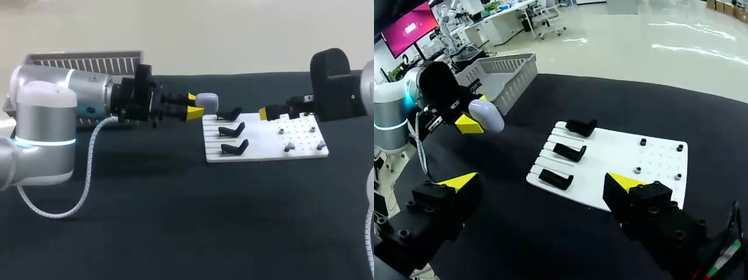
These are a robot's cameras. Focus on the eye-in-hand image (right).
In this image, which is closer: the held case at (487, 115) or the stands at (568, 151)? the held case
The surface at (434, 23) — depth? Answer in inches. roughly 41.3in
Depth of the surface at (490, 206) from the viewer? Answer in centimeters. roughly 31.1cm
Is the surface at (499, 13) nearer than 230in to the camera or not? yep
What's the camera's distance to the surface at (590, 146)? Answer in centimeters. roughly 34.0cm
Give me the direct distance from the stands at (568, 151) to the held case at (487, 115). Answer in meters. roughly 0.171m
